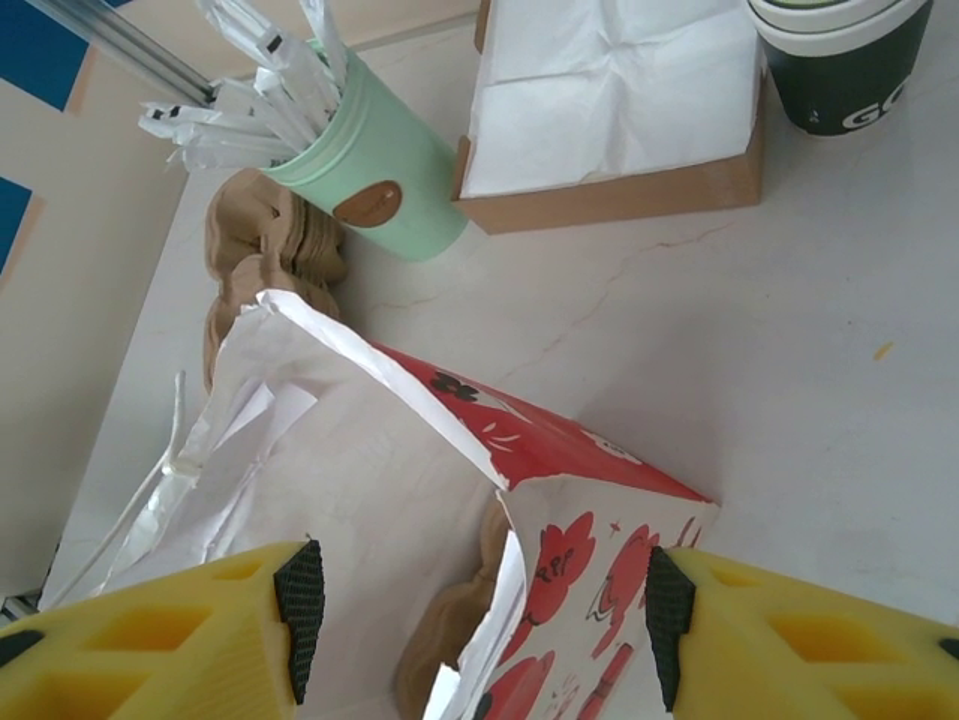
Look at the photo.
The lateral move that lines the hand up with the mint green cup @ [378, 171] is 75 mm left.
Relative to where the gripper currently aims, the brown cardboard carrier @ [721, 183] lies 146 mm right and 7 mm up.
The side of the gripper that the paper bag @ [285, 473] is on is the left.
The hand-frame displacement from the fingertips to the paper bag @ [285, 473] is 85 mm left, 85 mm down and 135 mm forward.
